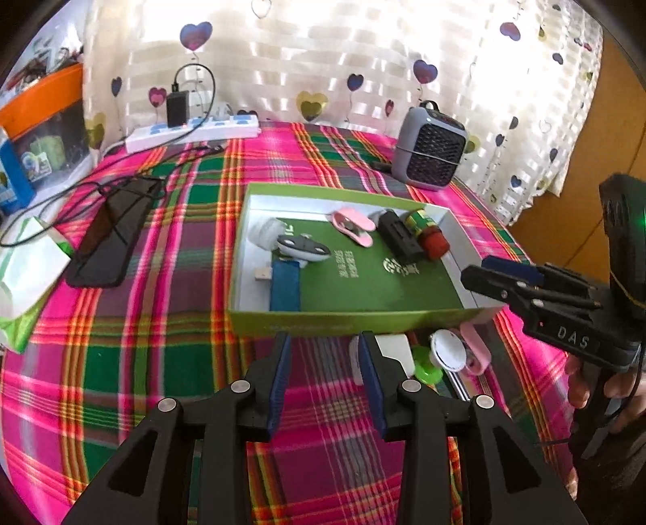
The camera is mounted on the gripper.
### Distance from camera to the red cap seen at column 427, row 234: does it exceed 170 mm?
Yes

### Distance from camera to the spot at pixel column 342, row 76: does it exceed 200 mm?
Yes

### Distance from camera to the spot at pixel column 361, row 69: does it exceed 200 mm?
Yes

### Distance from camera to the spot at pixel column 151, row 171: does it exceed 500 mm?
No

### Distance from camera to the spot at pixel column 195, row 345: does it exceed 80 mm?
Yes

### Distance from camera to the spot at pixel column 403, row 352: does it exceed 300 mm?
No

